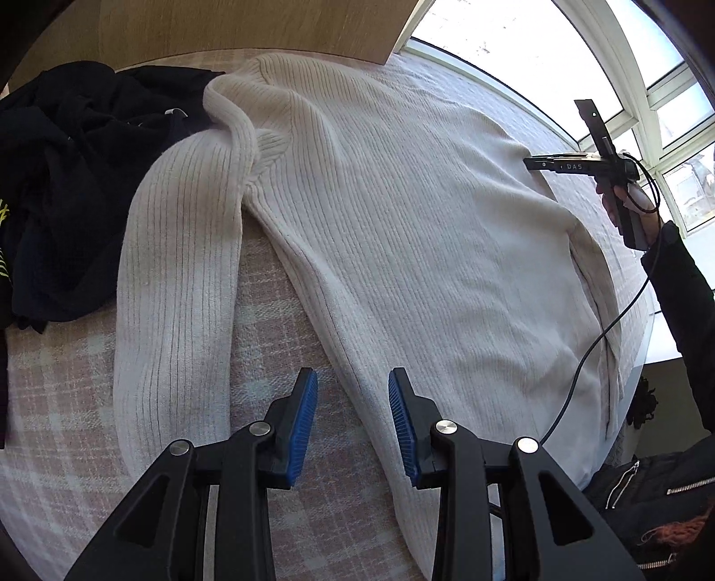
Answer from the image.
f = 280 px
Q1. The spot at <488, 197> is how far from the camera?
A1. 239 mm

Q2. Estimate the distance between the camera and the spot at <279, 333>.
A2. 147 mm

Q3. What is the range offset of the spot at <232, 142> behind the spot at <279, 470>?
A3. 61 mm

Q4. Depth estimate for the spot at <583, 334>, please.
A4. 253 mm

